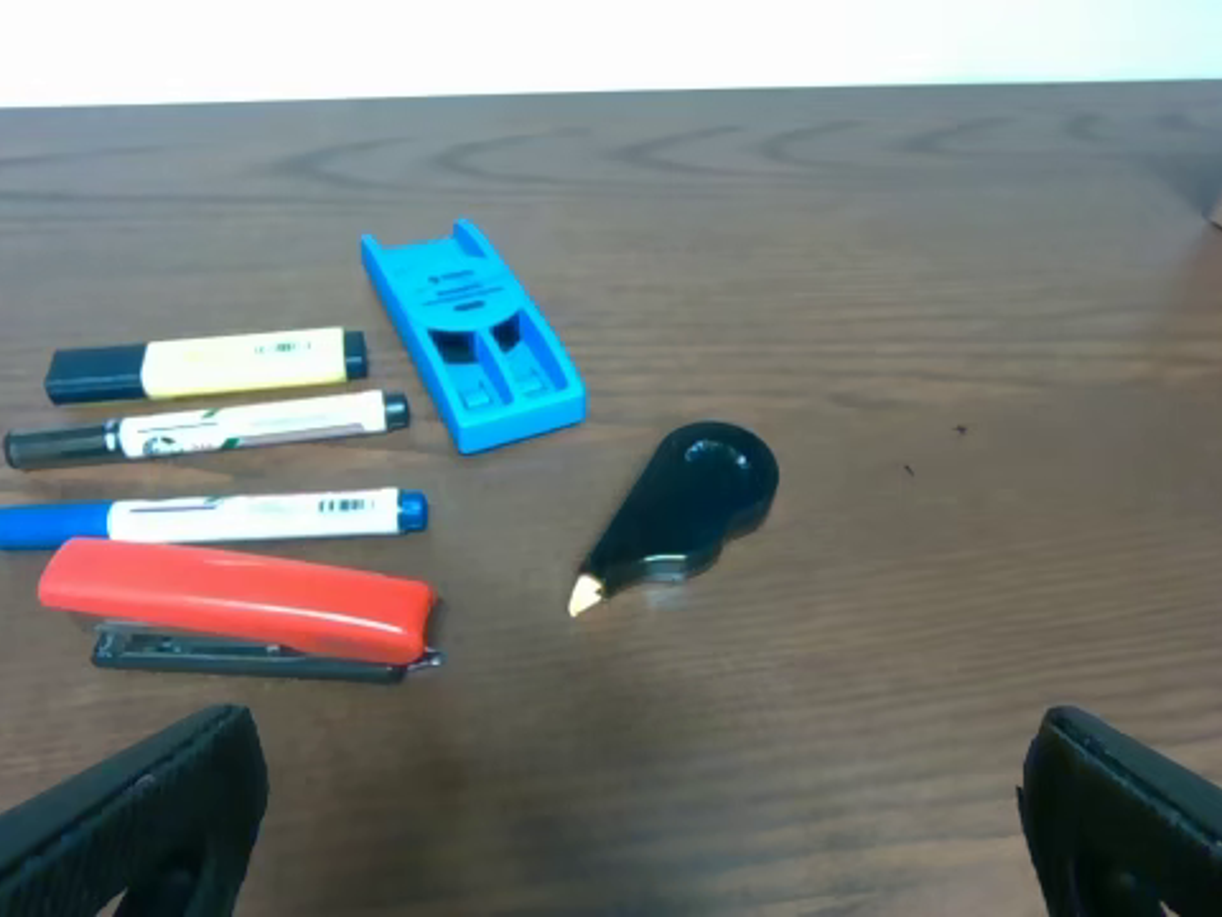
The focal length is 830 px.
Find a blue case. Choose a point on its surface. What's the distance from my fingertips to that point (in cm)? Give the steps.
Where the fingertips would meet: at (630, 753), depth ≈ 9.5 cm
Blue case: at (482, 342), depth ≈ 33.2 cm
Forward = object depth - fingertip depth = 33.2 - 9.5 = 23.7 cm
Right of the fingertips ≈ -6.2 cm
Down from the fingertips ≈ -8.1 cm
Distance = √(forward² + right² + down²) = √(23.7² + (-6.2)² + (-8.1)²) = 25.8 cm
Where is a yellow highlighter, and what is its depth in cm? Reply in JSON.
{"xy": [182, 368], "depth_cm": 32.0}
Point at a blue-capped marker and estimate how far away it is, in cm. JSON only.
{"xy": [187, 520], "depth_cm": 26.9}
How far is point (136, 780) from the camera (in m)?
0.073
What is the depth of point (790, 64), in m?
0.609
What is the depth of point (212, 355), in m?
0.325
